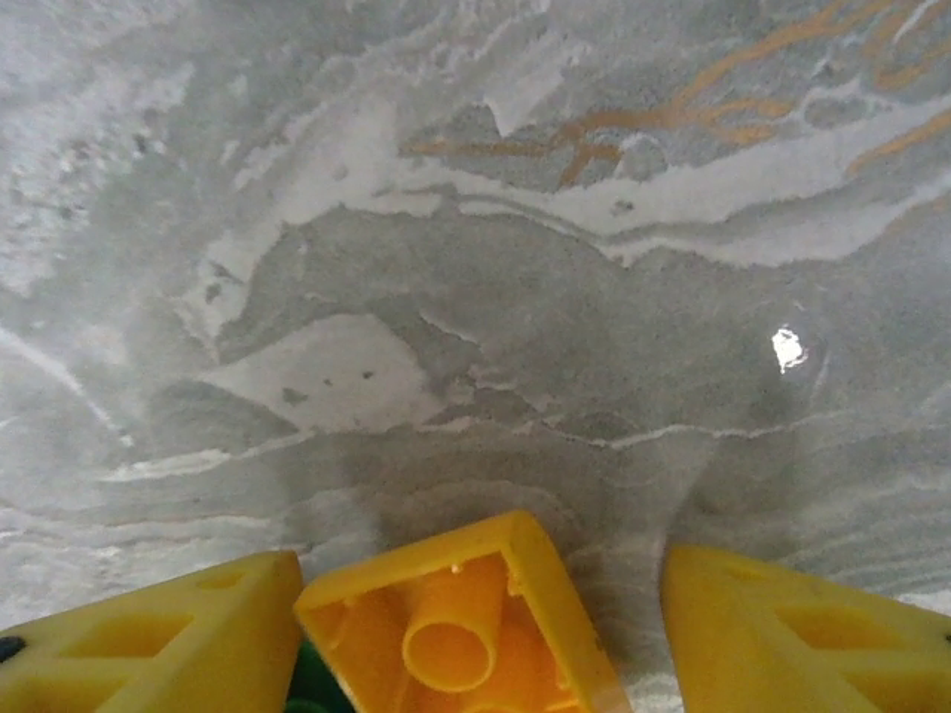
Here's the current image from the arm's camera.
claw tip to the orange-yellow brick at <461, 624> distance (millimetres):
17
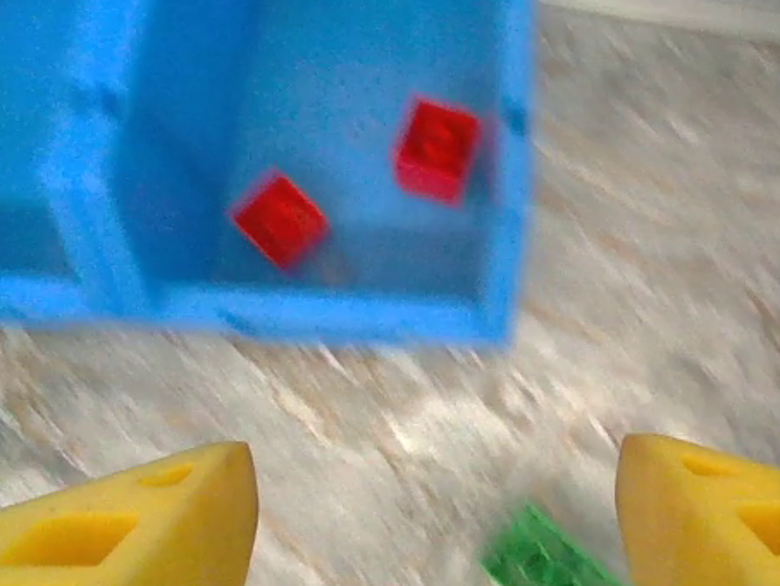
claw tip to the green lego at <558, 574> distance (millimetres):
209
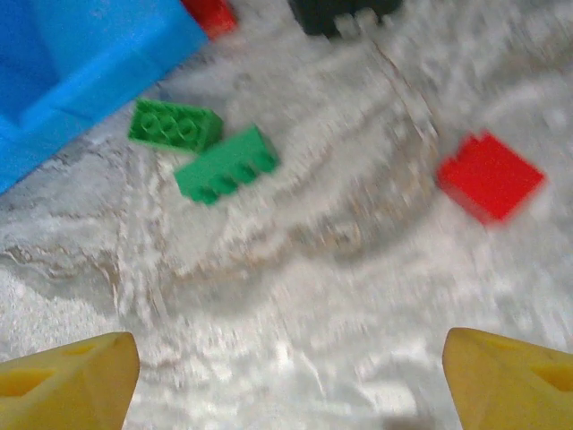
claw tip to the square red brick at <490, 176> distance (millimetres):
146
